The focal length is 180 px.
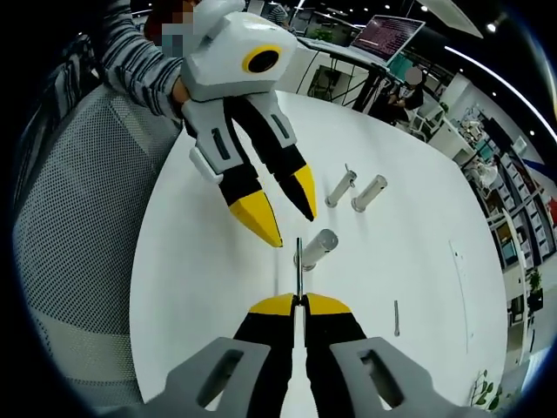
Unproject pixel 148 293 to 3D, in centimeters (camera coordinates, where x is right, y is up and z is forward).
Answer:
(-14.8, -8.4, 13.6)

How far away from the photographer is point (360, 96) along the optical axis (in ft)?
2.039

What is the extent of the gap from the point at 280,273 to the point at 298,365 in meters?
0.105

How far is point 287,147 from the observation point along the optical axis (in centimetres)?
15.1

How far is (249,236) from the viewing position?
0.203 m

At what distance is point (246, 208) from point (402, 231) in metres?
0.271

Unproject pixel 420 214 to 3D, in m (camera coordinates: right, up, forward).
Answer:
(0.273, -0.004, 0.314)

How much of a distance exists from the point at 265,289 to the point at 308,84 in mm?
1980

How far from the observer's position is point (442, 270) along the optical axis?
0.839ft

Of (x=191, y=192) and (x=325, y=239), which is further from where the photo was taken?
(x=191, y=192)

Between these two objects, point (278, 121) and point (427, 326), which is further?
point (427, 326)

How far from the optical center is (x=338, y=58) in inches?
17.67

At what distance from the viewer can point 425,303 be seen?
211 mm

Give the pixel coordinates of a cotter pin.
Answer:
(299, 262)

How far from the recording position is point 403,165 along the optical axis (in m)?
0.398

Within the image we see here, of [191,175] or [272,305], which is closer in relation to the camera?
[272,305]

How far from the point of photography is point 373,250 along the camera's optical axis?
237 mm

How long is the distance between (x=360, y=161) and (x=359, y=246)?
0.186m
